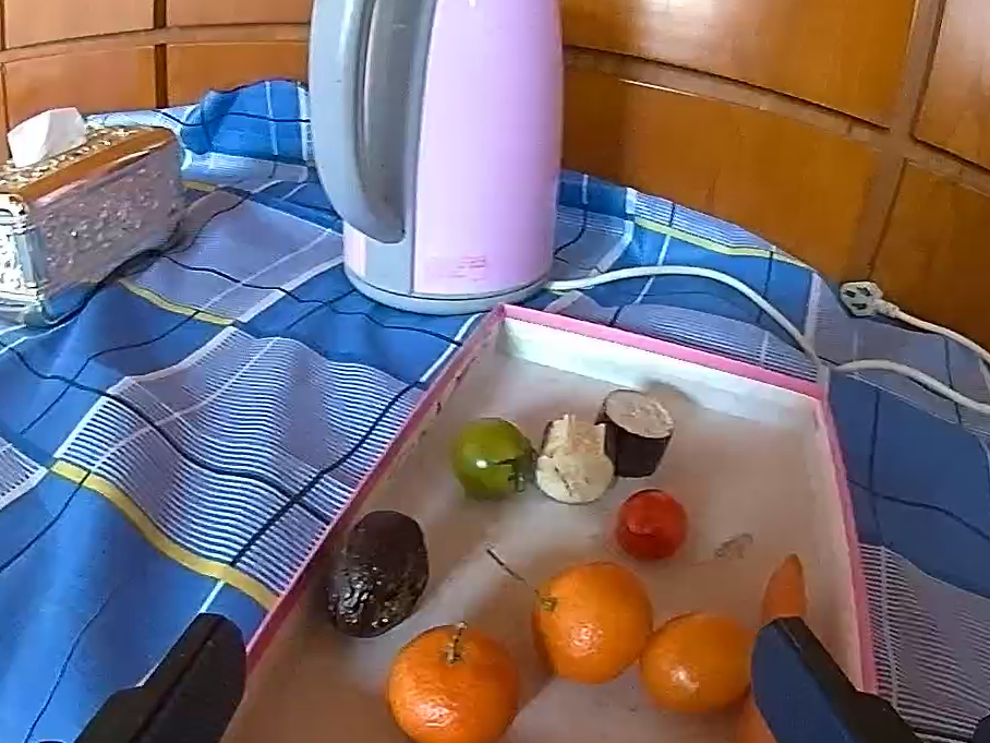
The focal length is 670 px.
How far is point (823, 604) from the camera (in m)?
0.239
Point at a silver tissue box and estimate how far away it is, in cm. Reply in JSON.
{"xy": [68, 220], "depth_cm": 35.8}
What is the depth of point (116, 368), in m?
0.320
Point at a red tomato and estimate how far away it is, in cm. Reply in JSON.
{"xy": [651, 523], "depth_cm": 25.1}
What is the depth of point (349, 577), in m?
0.195
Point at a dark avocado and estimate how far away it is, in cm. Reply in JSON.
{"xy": [378, 573], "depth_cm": 19.7}
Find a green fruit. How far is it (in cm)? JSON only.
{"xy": [496, 456], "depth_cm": 26.1}
